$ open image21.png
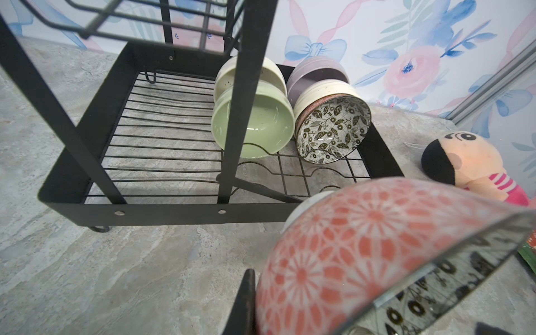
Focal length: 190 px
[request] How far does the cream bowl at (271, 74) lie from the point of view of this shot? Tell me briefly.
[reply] The cream bowl at (271, 74) sits 25.8 centimeters from the camera.
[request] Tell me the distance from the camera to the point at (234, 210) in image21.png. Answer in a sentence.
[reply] The distance from the camera to the point at (234, 210) in image21.png comes out to 19.9 centimeters.
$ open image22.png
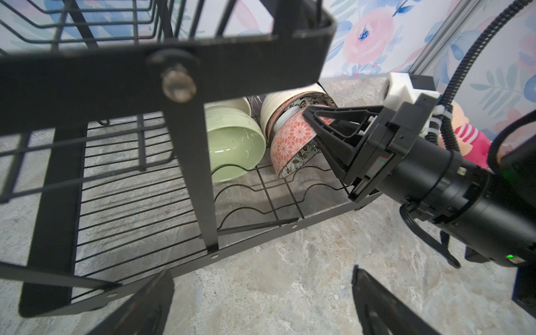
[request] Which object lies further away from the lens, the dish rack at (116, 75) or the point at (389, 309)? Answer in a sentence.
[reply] As for the dish rack at (116, 75) and the point at (389, 309), the farther away is the point at (389, 309).
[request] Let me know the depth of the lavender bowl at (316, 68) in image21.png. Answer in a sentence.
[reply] The lavender bowl at (316, 68) in image21.png lies at roughly 29.8 centimeters from the camera.
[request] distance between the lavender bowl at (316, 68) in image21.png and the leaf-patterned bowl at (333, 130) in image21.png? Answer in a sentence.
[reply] Measured point to point, the lavender bowl at (316, 68) in image21.png and the leaf-patterned bowl at (333, 130) in image21.png are 10.2 centimeters apart.
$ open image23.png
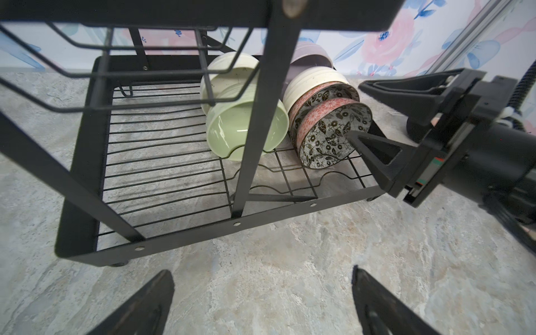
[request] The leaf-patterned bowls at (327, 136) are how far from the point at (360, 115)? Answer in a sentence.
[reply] The straight-line distance between the point at (360, 115) and the leaf-patterned bowls at (327, 136) is 5.4 centimeters.
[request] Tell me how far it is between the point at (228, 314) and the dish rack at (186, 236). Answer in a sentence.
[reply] The 3D distance between the point at (228, 314) and the dish rack at (186, 236) comes to 9.9 centimeters.
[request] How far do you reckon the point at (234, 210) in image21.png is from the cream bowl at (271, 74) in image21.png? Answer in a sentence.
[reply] The direct distance between the point at (234, 210) in image21.png and the cream bowl at (271, 74) in image21.png works out to 17.9 centimeters.
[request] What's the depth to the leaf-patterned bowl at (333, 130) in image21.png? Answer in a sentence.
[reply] Measured from the camera, the leaf-patterned bowl at (333, 130) in image21.png is 33.7 centimeters away.
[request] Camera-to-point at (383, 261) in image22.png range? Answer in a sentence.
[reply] Judging by eye, the point at (383, 261) in image22.png is 27.6 centimeters from the camera.
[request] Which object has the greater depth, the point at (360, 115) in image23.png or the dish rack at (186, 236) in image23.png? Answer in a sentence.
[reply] Seen from the camera, of the point at (360, 115) in image23.png and the dish rack at (186, 236) in image23.png the further one is the point at (360, 115) in image23.png.
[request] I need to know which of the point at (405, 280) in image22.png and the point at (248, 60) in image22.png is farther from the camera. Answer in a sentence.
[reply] Of the point at (405, 280) in image22.png and the point at (248, 60) in image22.png, the more remote from the camera is the point at (405, 280) in image22.png.
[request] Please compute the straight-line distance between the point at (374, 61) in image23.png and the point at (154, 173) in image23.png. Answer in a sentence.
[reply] The distance of the point at (374, 61) in image23.png from the point at (154, 173) in image23.png is about 60.9 centimeters.
